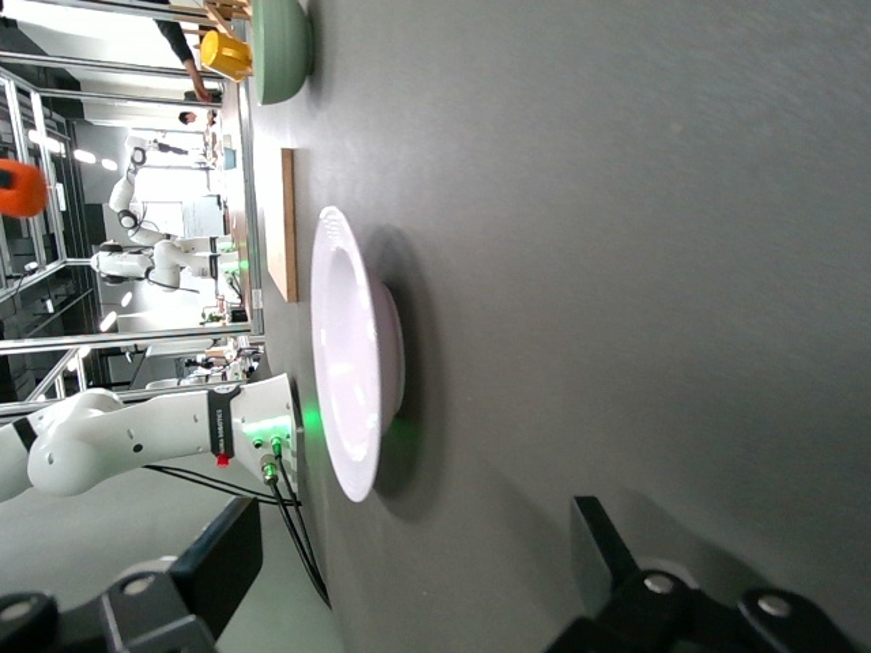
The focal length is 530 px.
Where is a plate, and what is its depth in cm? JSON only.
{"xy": [355, 381], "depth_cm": 43.3}
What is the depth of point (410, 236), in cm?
33.2
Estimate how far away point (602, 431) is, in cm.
17.7
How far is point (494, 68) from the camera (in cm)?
22.4
